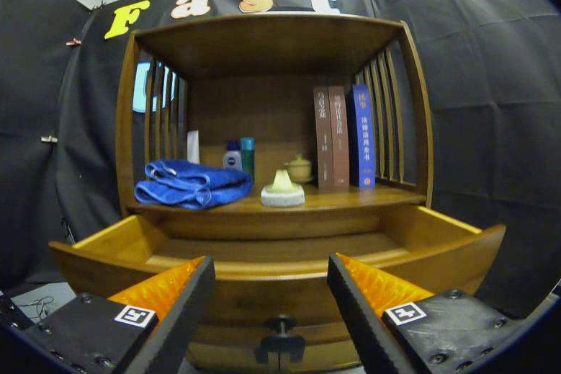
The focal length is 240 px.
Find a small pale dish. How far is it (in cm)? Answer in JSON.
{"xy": [281, 192], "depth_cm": 38.1}
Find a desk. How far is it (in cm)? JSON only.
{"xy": [340, 200], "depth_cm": 39.2}
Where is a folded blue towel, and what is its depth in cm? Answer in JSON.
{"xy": [191, 184], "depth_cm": 38.7}
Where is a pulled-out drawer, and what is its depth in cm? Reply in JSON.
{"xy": [278, 259], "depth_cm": 37.6}
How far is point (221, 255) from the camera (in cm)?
39.4
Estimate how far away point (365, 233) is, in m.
0.451
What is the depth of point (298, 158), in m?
0.626
